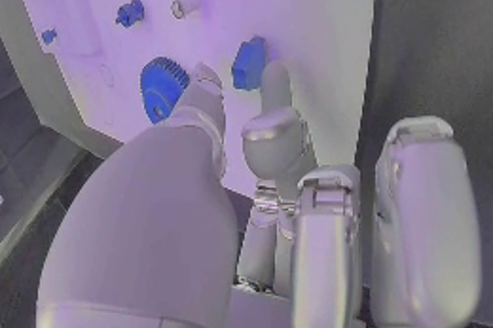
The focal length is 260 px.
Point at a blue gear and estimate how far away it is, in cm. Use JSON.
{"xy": [164, 82], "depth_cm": 18.9}
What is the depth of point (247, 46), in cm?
13.5
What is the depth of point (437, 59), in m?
0.097
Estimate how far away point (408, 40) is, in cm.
10.1
